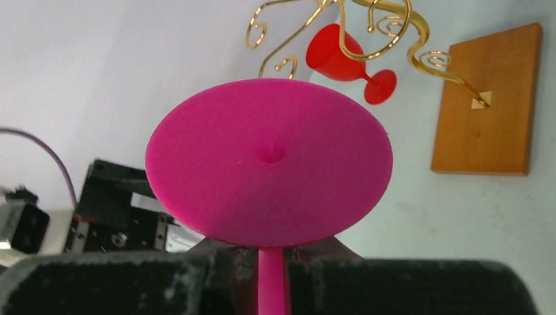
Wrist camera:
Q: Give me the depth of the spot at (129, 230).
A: Depth: 36.0 centimeters.
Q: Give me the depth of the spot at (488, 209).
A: Depth: 45.0 centimeters.
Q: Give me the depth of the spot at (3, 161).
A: Depth: 63.6 centimeters.
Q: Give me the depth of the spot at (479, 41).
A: Depth: 51.2 centimeters.
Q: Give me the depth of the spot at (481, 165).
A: Depth: 45.6 centimeters.
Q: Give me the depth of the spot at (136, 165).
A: Depth: 76.0 centimeters.
